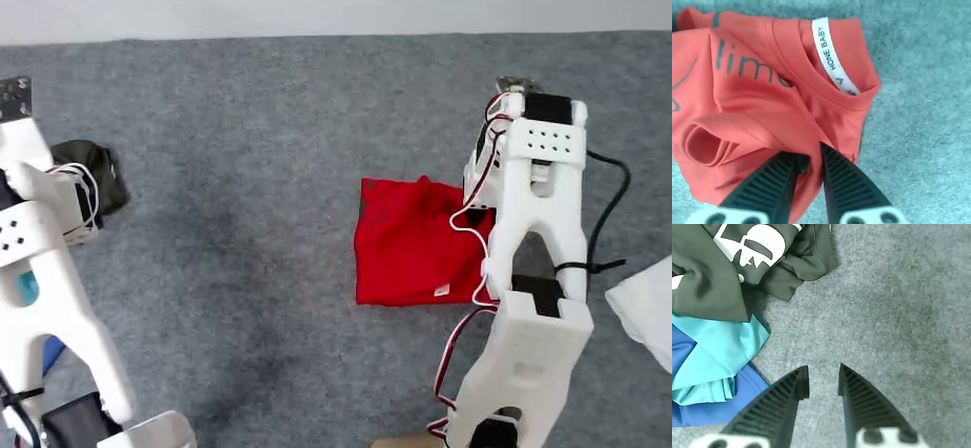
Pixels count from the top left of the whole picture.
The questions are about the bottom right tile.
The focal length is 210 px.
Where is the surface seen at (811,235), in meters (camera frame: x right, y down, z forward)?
(-0.010, -0.109, 0.227)

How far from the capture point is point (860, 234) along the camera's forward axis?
0.235 meters

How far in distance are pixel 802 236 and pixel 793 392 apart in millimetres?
182

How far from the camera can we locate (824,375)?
244 mm

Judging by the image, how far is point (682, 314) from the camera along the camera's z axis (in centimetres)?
18.1

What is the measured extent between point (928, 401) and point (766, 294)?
8.76 inches

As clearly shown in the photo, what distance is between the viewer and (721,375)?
0.226m

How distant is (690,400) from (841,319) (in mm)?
185

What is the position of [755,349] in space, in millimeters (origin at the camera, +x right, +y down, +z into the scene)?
(-72, 14, 231)

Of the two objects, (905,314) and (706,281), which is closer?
(706,281)

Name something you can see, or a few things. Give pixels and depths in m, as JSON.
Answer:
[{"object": "dark shirt", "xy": [710, 284], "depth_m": 0.186}, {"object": "white graphic", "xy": [764, 238], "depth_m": 0.199}]

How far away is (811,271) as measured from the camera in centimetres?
21.5

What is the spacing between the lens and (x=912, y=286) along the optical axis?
0.775 ft

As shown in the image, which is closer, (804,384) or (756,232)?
(804,384)

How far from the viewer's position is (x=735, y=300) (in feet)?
0.636

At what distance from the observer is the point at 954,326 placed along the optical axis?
0.237 meters

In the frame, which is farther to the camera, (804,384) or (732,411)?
(732,411)

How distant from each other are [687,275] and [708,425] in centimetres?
17.6
